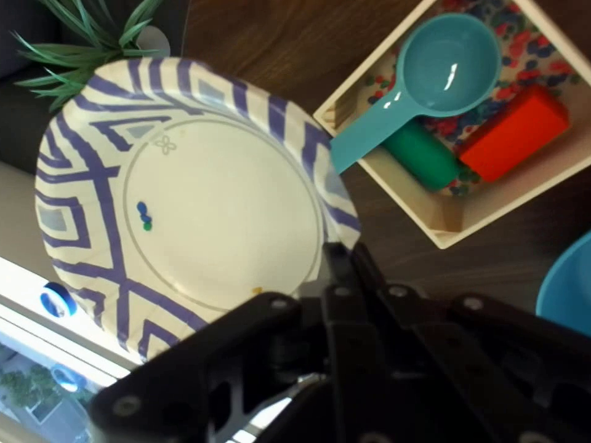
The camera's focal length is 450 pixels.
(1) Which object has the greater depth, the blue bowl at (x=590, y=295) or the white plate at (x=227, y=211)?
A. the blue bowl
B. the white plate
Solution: A.
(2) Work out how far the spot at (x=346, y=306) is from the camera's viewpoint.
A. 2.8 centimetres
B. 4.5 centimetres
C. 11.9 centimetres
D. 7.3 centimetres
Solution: C.
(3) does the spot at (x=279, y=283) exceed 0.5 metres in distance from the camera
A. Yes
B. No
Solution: B.
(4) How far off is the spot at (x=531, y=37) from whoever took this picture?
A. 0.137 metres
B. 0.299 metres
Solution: B.
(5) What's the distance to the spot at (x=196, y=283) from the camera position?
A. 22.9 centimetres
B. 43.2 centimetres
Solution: A.
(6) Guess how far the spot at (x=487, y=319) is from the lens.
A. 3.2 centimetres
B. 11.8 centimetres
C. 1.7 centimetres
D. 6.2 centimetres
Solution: B.
